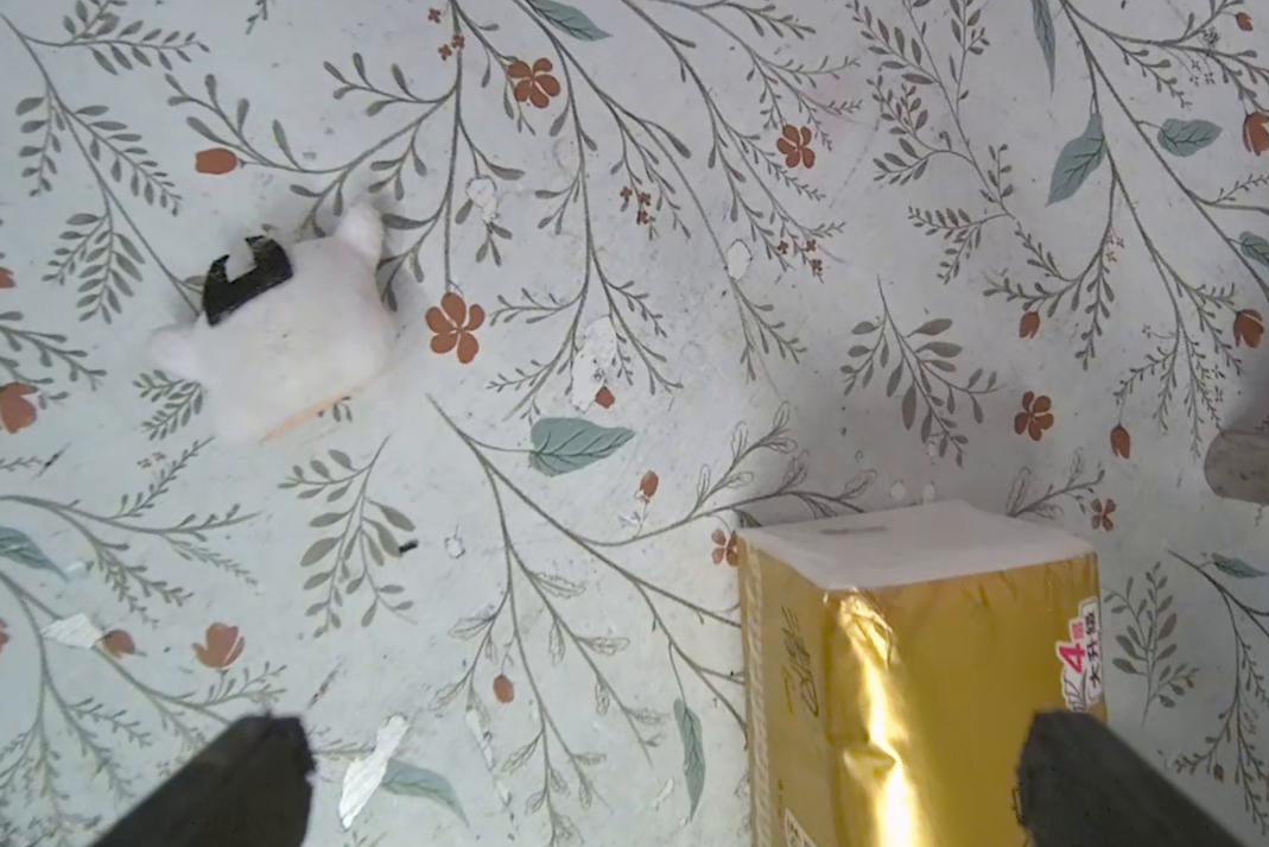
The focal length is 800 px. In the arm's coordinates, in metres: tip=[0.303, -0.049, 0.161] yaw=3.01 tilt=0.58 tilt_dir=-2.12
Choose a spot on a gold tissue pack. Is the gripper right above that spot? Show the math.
Gold tissue pack: at (919, 621)
Where the gripper would land: (558, 511)
Offset right in the image ≈ 0.075 m
Offset up in the image ≈ -0.013 m
Image right, in the arm's axes = (cos(yaw), sin(yaw)) = (cos(3.01), sin(3.01)) = (-0.991, 0.131)
Image up, in the arm's axes = (-sin(yaw), cos(yaw)) = (-0.131, -0.991)
Move = offset right * image right + offset up * image up = 0.075 * (-0.991, 0.131) + (-0.013) * (-0.131, -0.991) = (-0.073, 0.023) m
New position = tip + move = (0.303, -0.049) + (-0.073, 0.023) = (0.230, -0.026) m
Length of the move = sqrt((-0.073)^2 + 0.023^2) = 0.077 m
Lined up (within 0.02 m)? 0.077 >= 0.02, so no
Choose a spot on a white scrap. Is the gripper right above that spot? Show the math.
White scrap: at (365, 775)
Where the gripper would land: (558, 511)
Offset right in the image ≈ -0.054 m
Offset up in the image ≈ -0.067 m
Image right, in the arm's axes = (cos(yaw), sin(yaw)) = (cos(3.01), sin(3.01)) = (-0.991, 0.131)
Image up, in the arm's axes = (-sin(yaw), cos(yaw)) = (-0.131, -0.991)
Move = offset right * image right + offset up * image up = -0.054 * (-0.991, 0.131) + (-0.067) * (-0.131, -0.991) = (0.062, 0.059) m
New position = tip + move = (0.303, -0.049) + (0.062, 0.059) = (0.365, 0.010) m
Length of the move = sqrt(0.062^2 + 0.059^2) = 0.086 m
Lined up (within 0.02 m)? 0.086 >= 0.02, so no
